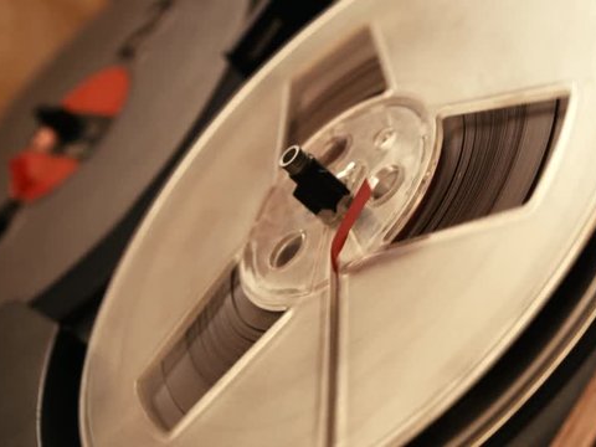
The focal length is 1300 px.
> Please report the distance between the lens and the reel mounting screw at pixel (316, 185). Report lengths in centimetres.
~30.6 centimetres.
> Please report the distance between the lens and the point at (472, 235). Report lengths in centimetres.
~28.0 centimetres.
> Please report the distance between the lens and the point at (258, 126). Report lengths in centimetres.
~35.2 centimetres.
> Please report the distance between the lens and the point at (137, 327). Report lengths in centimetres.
~33.7 centimetres.
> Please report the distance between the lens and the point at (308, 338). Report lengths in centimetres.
~29.6 centimetres.
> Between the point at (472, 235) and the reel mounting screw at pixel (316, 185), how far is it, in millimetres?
~45 millimetres.
